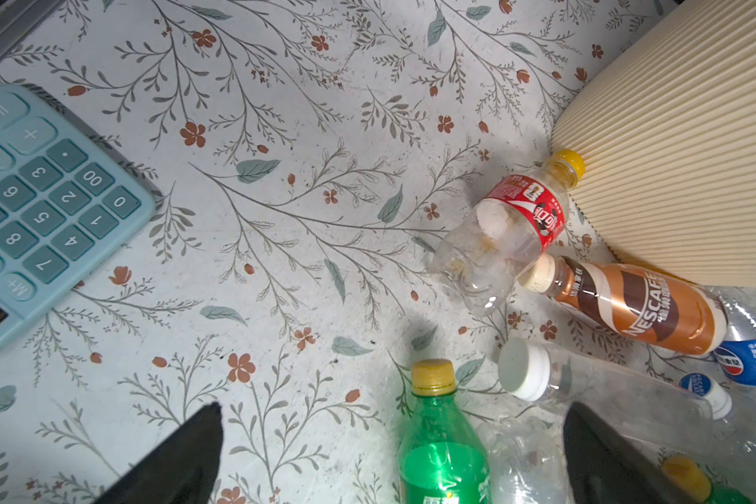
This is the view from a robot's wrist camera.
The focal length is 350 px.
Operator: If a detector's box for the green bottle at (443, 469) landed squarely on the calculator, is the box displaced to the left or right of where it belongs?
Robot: left
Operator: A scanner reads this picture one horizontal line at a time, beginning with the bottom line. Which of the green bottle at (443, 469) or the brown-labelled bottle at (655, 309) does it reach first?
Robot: the green bottle
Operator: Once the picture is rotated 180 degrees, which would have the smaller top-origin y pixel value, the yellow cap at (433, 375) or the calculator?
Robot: the yellow cap
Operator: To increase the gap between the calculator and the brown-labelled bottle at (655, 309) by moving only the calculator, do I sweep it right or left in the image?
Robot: left
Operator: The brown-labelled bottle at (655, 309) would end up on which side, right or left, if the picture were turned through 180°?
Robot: left
